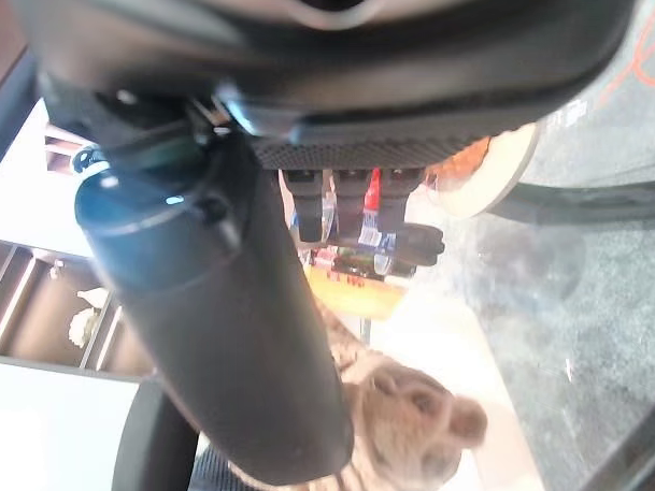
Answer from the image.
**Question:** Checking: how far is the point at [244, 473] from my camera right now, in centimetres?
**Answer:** 9.6 cm

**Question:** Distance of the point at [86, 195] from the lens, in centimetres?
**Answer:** 5.7 cm

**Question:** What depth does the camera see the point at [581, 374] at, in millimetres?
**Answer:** 588 mm

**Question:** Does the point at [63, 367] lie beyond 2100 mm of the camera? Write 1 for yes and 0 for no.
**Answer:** 0

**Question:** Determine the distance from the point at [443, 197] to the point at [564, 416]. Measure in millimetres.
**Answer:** 484 mm

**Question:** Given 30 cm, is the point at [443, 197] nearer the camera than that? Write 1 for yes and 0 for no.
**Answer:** 0

